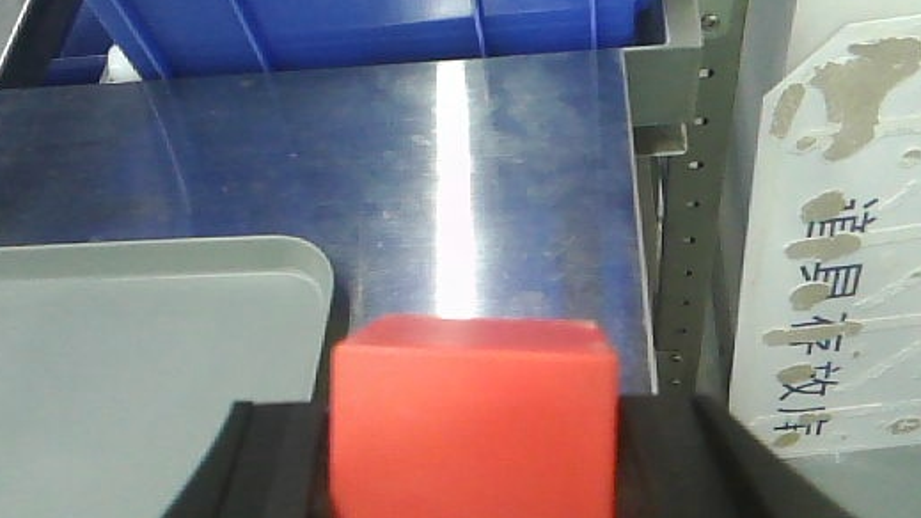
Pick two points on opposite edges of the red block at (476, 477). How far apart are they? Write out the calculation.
Physical size ≈ 3.3 cm
Opposite edges: (331, 474), (613, 480)
Size in pixels = √((613 − 331)² + (480 − 474)²) = 282 px
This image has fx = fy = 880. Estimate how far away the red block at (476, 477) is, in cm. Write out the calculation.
Depth = focal length × physical size / size in pixels = 880 × 3.3 / 282 = 10.3 cm
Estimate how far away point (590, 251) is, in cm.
40.2
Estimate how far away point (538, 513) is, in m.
0.103
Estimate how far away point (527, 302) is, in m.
0.386
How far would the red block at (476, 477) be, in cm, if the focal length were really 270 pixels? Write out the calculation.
Depth = focal length × physical size / size in pixels = 270 × 3.3 / 282 = 3.2 cm
